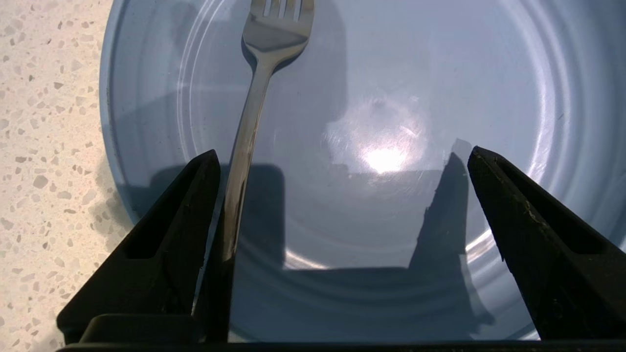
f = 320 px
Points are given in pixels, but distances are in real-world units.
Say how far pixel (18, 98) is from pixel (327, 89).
122 mm.
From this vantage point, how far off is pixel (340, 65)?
128 mm.
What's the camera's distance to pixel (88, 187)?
124 mm.
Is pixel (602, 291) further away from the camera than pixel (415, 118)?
No.
